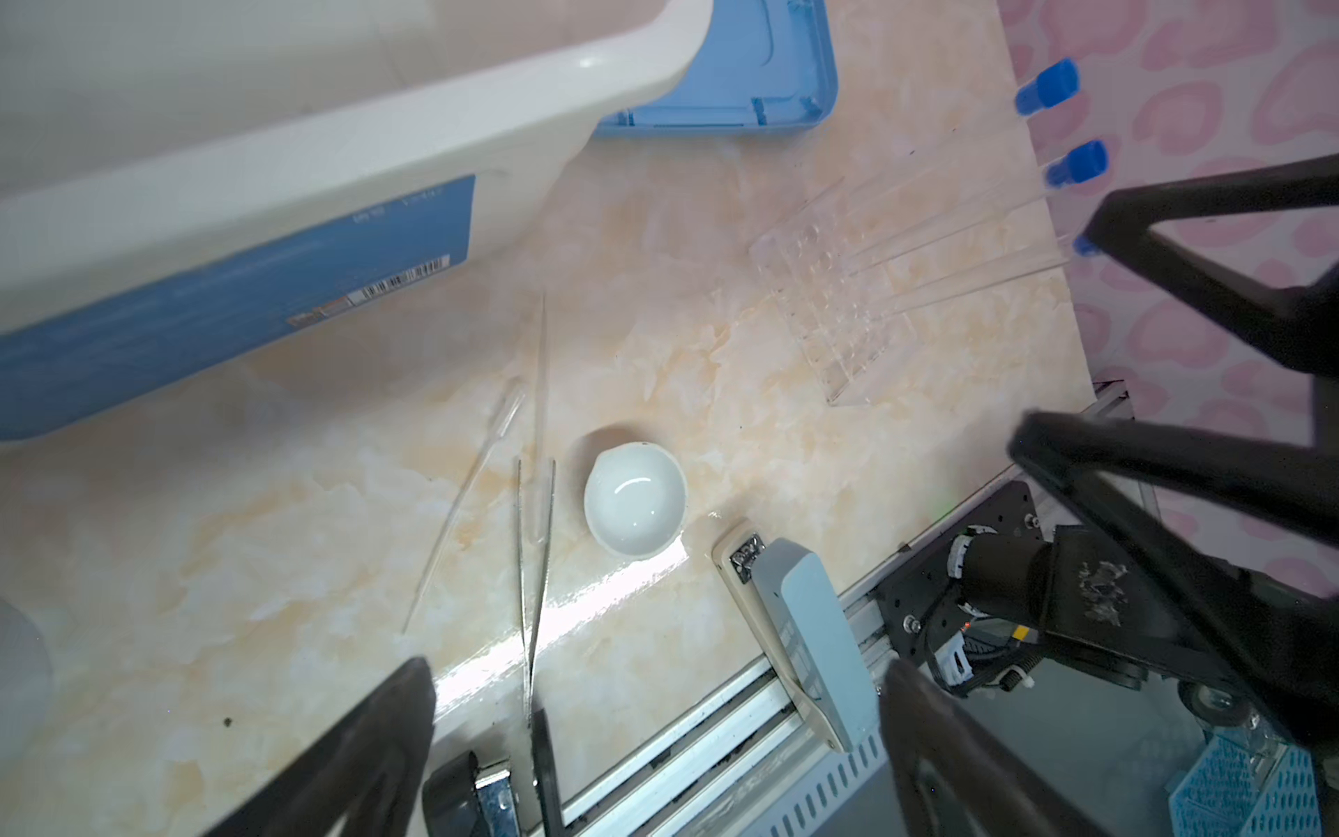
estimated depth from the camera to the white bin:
0.090m
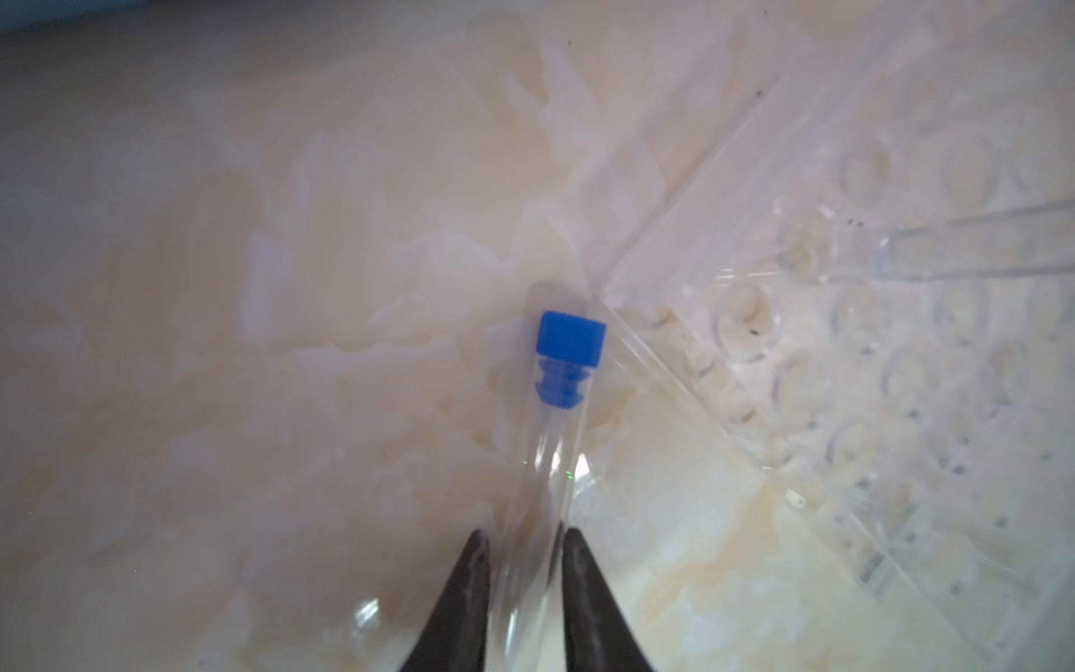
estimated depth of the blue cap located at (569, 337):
0.088m
